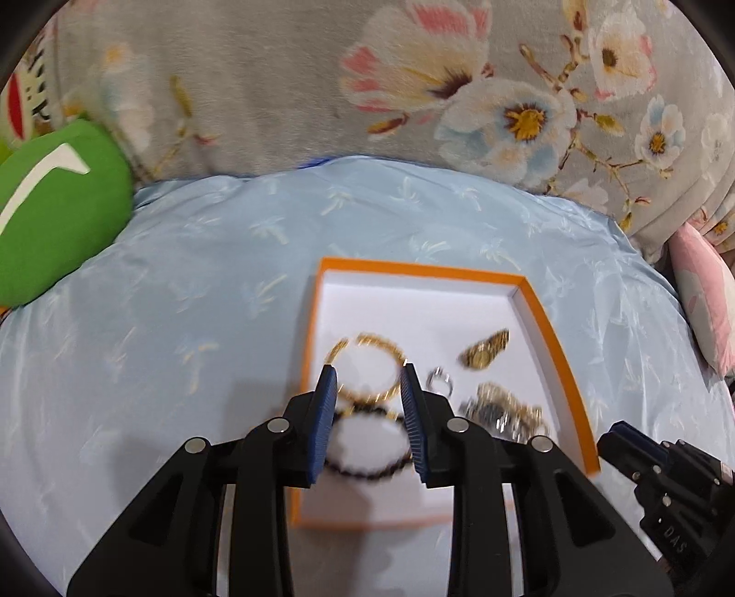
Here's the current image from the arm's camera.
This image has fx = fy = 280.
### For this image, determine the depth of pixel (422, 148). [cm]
Looks like 35.8 cm.

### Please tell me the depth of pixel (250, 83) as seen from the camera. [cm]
That's 25.4 cm.

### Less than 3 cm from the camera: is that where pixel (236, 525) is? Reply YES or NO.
NO

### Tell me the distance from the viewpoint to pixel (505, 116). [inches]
The depth is 11.6 in.

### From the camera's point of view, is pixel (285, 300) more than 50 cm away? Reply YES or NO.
NO

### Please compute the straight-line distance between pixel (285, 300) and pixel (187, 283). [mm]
Roughly 108 mm.

